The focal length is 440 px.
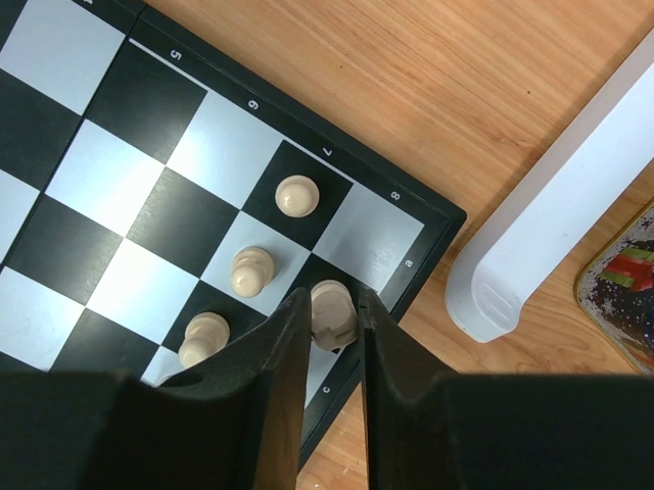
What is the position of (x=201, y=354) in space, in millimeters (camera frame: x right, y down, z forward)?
(-43, 38, 154)

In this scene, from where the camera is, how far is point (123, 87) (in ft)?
0.527

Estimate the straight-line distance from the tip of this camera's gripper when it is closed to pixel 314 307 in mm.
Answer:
8

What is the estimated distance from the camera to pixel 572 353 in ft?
0.676

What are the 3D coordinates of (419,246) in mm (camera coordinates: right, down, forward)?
(38, 1, 176)

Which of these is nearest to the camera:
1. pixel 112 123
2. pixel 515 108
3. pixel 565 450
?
pixel 565 450

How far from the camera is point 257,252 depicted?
167 millimetres

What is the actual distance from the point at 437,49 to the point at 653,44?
86mm

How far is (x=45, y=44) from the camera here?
157 millimetres

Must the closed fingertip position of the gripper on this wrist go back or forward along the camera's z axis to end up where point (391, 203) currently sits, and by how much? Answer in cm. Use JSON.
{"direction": "forward", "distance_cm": 2.3}

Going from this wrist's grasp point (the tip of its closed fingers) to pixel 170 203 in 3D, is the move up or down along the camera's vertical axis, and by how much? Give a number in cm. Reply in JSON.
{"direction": "up", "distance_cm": 3.4}

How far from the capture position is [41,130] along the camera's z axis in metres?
0.162

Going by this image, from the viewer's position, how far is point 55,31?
0.156 meters

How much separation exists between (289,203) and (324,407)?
93mm

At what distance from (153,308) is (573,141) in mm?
180

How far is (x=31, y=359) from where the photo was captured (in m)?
0.176

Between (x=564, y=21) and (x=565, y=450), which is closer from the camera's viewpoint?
(x=565, y=450)

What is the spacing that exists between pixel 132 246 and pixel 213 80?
69mm

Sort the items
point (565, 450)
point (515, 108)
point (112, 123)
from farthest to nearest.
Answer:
point (515, 108) > point (112, 123) > point (565, 450)

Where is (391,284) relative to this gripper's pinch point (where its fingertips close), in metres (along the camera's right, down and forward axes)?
(0.024, -0.003, 0.029)

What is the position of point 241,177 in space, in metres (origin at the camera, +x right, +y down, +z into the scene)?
(-0.032, -0.026, 0.168)

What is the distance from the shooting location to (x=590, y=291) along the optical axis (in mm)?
188

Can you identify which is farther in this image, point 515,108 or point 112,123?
point 515,108

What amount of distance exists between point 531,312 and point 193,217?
15.6cm

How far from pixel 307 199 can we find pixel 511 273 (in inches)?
3.52

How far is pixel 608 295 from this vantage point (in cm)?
17.7
